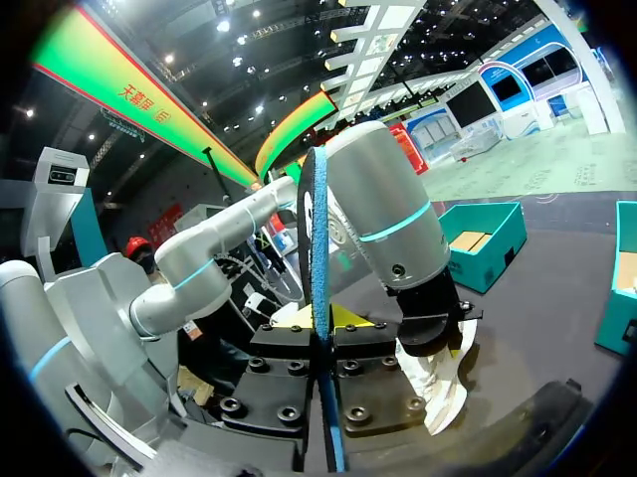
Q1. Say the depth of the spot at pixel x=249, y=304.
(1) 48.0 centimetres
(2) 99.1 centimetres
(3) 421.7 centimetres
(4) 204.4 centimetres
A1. 4

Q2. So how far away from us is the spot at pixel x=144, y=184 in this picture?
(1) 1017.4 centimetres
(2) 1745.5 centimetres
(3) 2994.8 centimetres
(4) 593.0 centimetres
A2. 4

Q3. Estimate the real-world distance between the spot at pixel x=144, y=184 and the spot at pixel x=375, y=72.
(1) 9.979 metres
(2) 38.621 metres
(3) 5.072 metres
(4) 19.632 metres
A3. 1

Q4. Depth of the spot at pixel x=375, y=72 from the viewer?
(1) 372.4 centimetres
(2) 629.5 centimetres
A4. 2

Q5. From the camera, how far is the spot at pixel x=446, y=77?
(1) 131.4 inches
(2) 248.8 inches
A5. 2

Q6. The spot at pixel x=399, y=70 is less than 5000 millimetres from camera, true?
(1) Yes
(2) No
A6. 2

